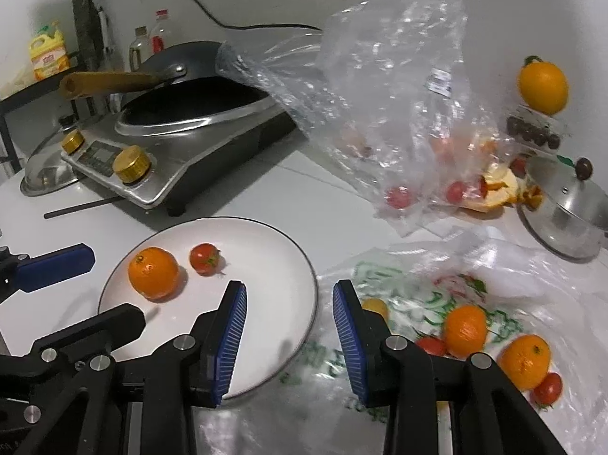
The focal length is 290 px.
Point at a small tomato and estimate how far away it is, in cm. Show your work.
Location: (205, 258)
Opposite edges: (205, 242), (205, 276)
Size in the image = 276 - 242 = 34 px
Real size ~ 2.9 cm
Depth = focal length * real size / size in the image = 290 * 2.9 / 34 = 24.7 cm
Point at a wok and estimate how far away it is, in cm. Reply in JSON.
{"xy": [195, 111], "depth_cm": 35.5}
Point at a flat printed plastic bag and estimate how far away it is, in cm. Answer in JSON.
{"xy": [411, 304], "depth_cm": 21.5}
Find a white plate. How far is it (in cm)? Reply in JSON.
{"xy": [275, 281], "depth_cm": 23.7}
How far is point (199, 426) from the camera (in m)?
0.14
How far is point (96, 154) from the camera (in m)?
0.33
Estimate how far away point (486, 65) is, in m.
0.41
